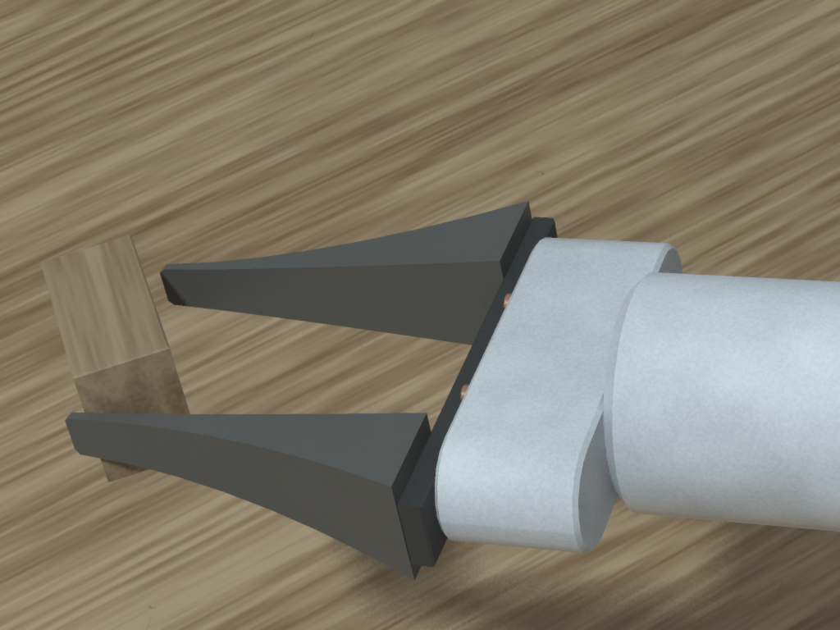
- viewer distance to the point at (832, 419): 523 millimetres
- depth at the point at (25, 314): 893 millimetres
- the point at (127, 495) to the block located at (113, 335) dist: 260 millimetres
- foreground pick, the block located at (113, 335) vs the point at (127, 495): the block located at (113, 335)
